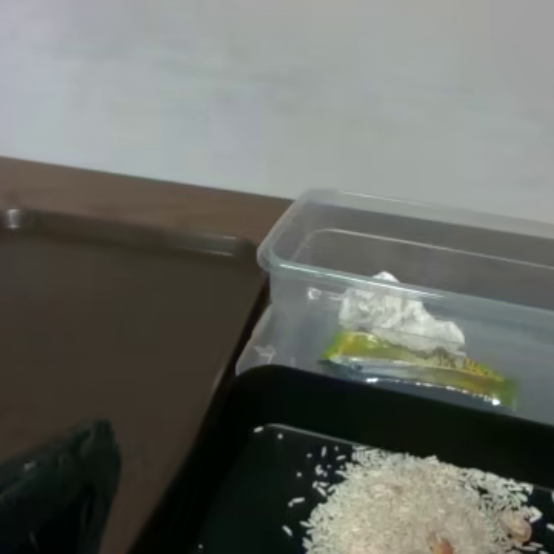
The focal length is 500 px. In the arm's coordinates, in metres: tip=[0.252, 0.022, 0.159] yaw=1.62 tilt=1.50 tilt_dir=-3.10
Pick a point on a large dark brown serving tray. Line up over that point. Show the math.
Large dark brown serving tray: at (51, 325)
Going straight down, the gripper lands: below the picture
Error right in the picture ≈ -0.215 m
Error up in the picture ≈ 0.241 m
Picture right, in the arm's axes = (cos(yaw), sin(yaw)) = (cos(1.62), sin(1.62)) = (-0.049, 0.999)
Picture up, in the arm's axes = (-sin(yaw), cos(yaw)) = (-0.999, -0.049)
Move = error right × picture right + error up × picture up = -0.215 × (-0.049, 0.999) + 0.241 × (-0.999, -0.049) = (-0.230, -0.227) m
Target = tip + move = (0.252, 0.022) + (-0.230, -0.227) = (0.022, -0.205) m
Distance to move = √((-0.230)² + (-0.227)²) = 0.323 m
Lined up to begin with (within 0.02 m)? 0.323 ≥ 0.02, so no
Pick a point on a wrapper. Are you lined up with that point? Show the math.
Wrapper: at (420, 357)
Going straight down, the gripper lands: below the picture
Error right in the picture ≈ 0.057 m
Error up in the picture ≈ 0.208 m
Picture right, in the arm's axes = (cos(yaw), sin(yaw)) = (cos(1.62), sin(1.62)) = (-0.049, 0.999)
Picture up, in the arm's axes = (-sin(yaw), cos(yaw)) = (-0.999, -0.049)
Move = error right × picture right + error up × picture up = 0.057 × (-0.049, 0.999) + 0.208 × (-0.999, -0.049) = (-0.211, 0.047) m
Target = tip + move = (0.252, 0.022) + (-0.211, 0.047) = (0.041, 0.069) m
Distance to move = √((-0.211)² + 0.047²) = 0.216 m
Lined up (within 0.02 m)? 0.216 ≥ 0.02, so no
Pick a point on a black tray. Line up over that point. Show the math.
Black tray: at (251, 416)
Going straight down, the gripper lands: below the picture
Error right in the picture ≈ -0.049 m
Error up in the picture ≈ 0.156 m
Picture right, in the arm's axes = (cos(yaw), sin(yaw)) = (cos(1.62), sin(1.62)) = (-0.049, 0.999)
Picture up, in the arm's axes = (-sin(yaw), cos(yaw)) = (-0.999, -0.049)
Move = error right × picture right + error up × picture up = -0.049 × (-0.049, 0.999) + 0.156 × (-0.999, -0.049) = (-0.153, -0.057) m
Target = tip + move = (0.252, 0.022) + (-0.153, -0.057) = (0.099, -0.035) m
Distance to move = √((-0.153)² + (-0.057)²) = 0.163 m
Lined up to begin with (within 0.02 m)? 0.163 ≥ 0.02, so no
